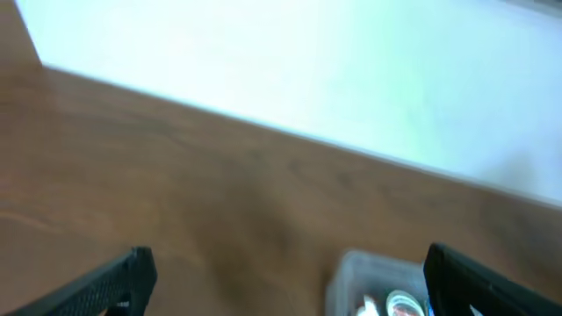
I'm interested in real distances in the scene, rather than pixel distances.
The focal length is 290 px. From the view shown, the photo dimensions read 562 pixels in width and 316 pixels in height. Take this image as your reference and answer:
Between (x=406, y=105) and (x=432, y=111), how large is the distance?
0.056 meters

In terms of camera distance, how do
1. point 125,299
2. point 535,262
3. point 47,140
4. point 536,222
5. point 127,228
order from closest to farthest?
1. point 125,299
2. point 127,228
3. point 47,140
4. point 535,262
5. point 536,222

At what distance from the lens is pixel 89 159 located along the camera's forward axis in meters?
0.498

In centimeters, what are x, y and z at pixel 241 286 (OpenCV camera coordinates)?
(-6.2, 18.6, 41.2)

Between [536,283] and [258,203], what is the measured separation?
0.544m

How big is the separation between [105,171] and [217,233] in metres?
0.226

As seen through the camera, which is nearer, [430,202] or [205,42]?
[205,42]

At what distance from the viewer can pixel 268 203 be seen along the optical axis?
0.520m

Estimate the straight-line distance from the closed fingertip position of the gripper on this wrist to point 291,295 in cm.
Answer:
36.5

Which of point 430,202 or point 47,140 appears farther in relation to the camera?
point 430,202

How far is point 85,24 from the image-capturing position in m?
0.558

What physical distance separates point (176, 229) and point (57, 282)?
6.13 inches

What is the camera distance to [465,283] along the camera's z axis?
0.244ft

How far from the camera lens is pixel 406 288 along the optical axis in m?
0.419

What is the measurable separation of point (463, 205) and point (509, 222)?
0.111 meters

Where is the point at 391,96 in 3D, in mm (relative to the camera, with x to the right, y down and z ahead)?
(214, -124, 566)

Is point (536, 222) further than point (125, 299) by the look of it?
Yes

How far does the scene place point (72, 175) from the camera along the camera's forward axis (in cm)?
47.0

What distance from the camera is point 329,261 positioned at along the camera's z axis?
0.470 meters

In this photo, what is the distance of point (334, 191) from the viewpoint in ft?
1.887

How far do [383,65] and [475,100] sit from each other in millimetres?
196

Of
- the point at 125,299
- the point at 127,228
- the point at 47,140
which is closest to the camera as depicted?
the point at 125,299

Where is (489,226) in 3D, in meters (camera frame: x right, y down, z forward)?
(0.441, 0.147, 0.604)

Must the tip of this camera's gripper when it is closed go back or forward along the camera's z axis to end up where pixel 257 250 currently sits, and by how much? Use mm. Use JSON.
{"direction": "forward", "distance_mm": 360}

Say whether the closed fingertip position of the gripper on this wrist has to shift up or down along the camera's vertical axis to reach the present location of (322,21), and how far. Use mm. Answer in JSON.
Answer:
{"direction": "up", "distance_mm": 270}

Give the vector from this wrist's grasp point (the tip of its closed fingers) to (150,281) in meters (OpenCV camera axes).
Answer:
(-0.043, 0.007, -0.001)

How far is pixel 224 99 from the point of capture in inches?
24.99
